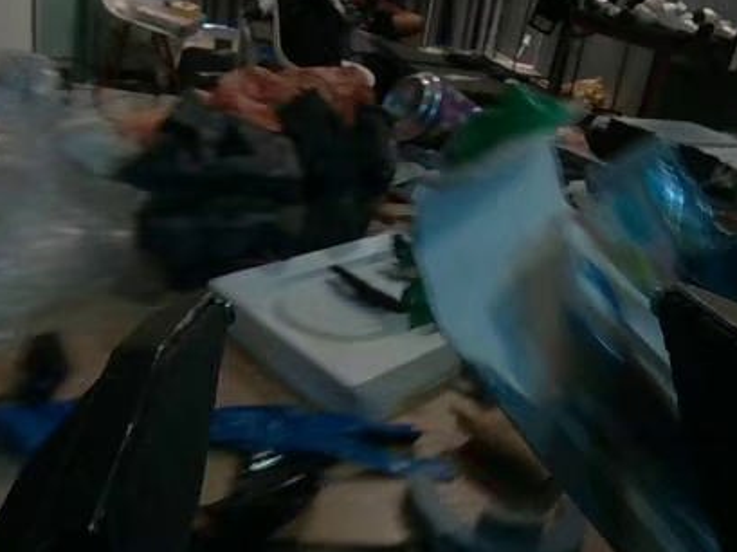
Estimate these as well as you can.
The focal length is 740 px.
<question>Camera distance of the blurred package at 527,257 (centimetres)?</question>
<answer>14.3 cm</answer>
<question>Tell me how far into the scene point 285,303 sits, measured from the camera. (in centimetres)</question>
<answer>32.1 cm</answer>
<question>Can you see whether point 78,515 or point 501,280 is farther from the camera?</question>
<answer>Point 501,280</answer>
